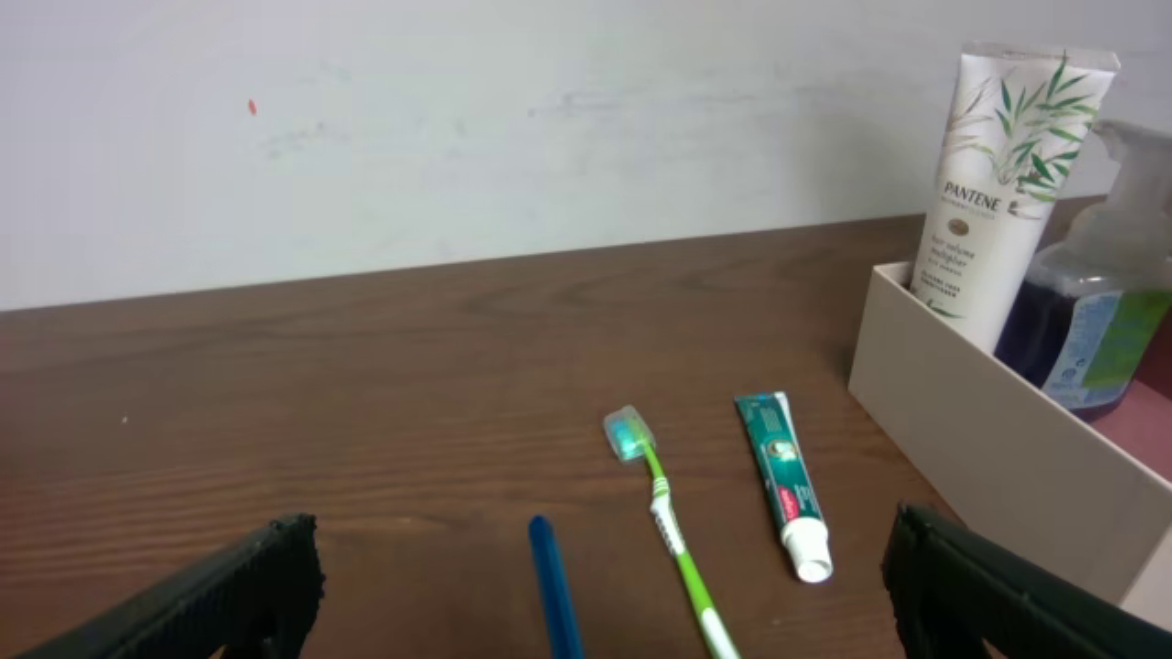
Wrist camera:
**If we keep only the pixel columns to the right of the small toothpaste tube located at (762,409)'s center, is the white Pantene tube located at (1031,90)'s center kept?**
yes

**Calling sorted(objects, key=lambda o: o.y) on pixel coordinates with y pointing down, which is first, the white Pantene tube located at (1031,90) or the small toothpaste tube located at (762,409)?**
the white Pantene tube

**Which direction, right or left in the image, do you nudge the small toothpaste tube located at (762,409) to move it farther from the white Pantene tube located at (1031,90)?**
left

